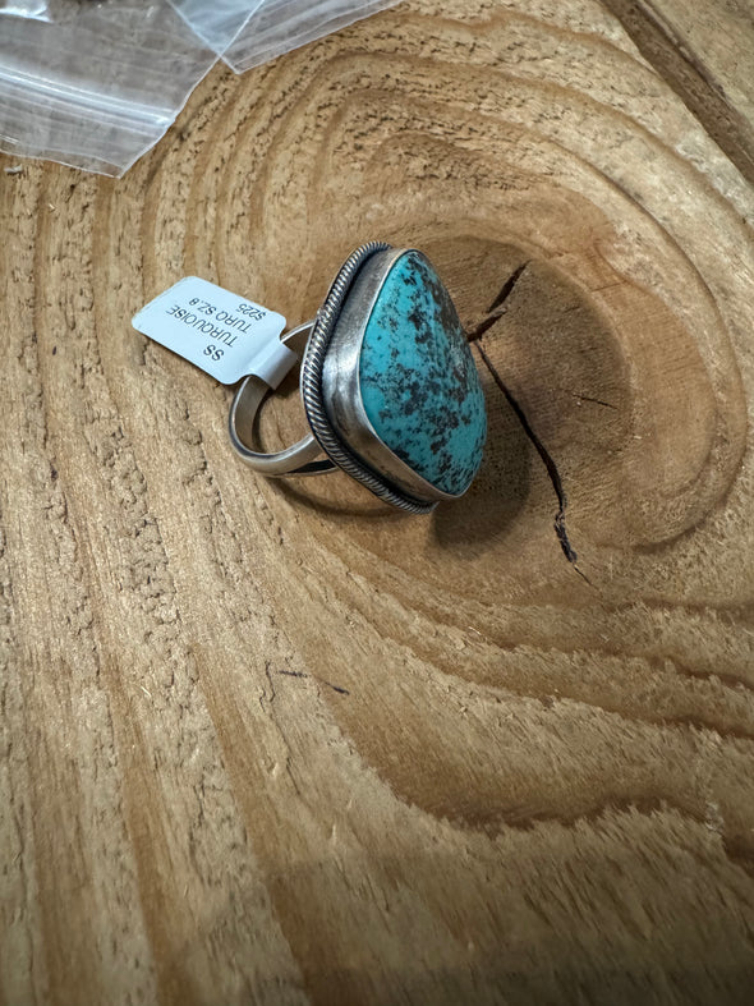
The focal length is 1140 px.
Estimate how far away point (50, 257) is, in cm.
14.1
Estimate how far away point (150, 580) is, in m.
0.125
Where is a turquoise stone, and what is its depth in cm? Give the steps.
Location: (423, 377)
Endpoints: (398, 260), (451, 495)
Apparent span = √((451 − 398)² + (495 − 260)²) = 241 px
True span ≈ 2.5 cm
Depth = focal length × true span / apparent span = 1140 × 2.5 / 241 = 11.8 cm
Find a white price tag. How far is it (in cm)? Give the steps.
Location: (217, 331)
Endpoints: (147, 304), (295, 362)
Apparent span = √((295 − 147)² + (362 − 304)²) = 159 px
True span ≈ 1.9 cm
Depth = focal length × true span / apparent span = 1140 × 1.9 / 159 = 13.6 cm
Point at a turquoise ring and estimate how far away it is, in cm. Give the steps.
Location: (380, 385)
Endpoints: (375, 492), (390, 247)
Apparent span = √((390 − 375)² + (492 − 247)²) = 245 px
True span ≈ 2.6 cm
Depth = focal length × true span / apparent span = 1140 × 2.6 / 245 = 12.1 cm
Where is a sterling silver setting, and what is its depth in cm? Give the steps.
Location: (336, 395)
Endpoints: (341, 469), (344, 262)
Apparent span = √((344 − 341)² + (469 − 262)²) = 207 px
True span ≈ 2.2 cm
Depth = focal length × true span / apparent span = 1140 × 2.2 / 207 = 12.1 cm
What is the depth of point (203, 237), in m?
0.142
